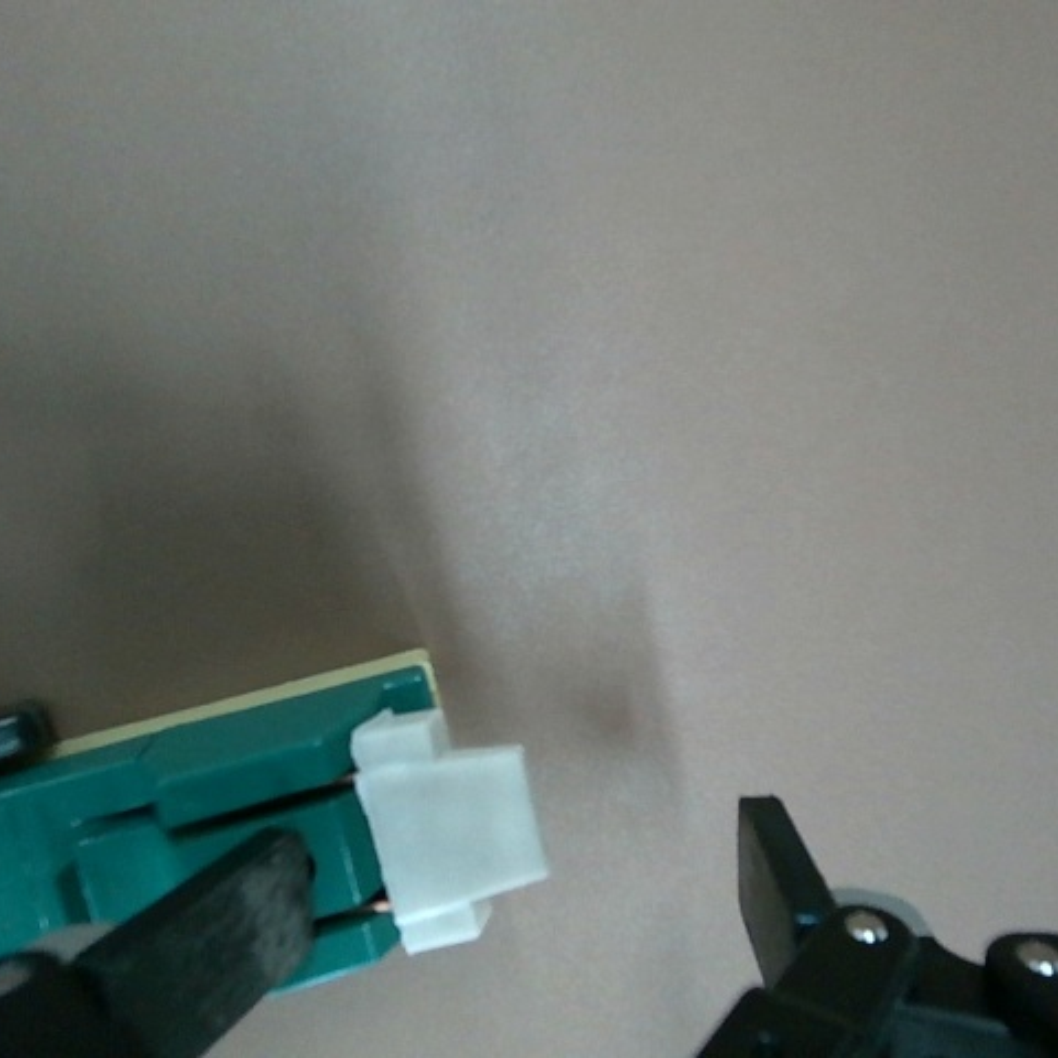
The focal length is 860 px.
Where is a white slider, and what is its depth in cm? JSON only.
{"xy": [444, 845], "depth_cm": 14.0}
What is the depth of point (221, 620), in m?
0.181
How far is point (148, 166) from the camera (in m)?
0.175
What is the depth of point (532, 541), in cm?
19.4
